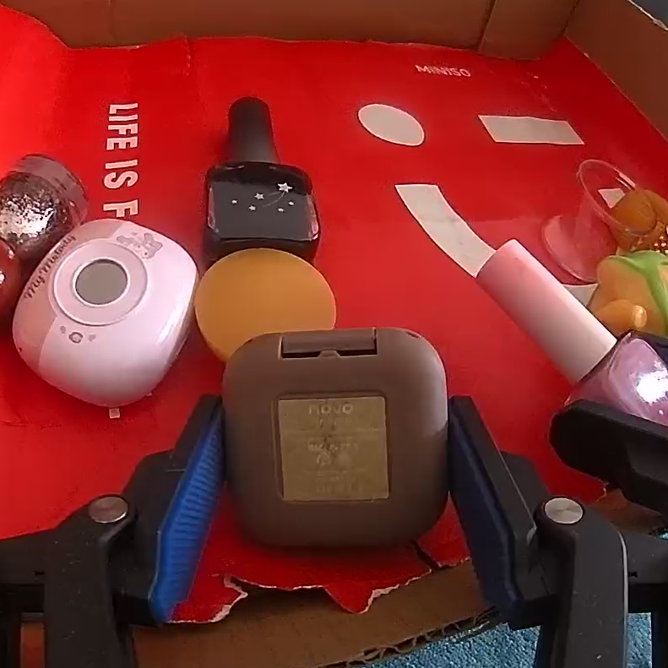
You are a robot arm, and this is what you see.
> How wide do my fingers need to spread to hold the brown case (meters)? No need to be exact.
I'd estimate 0.05 m.
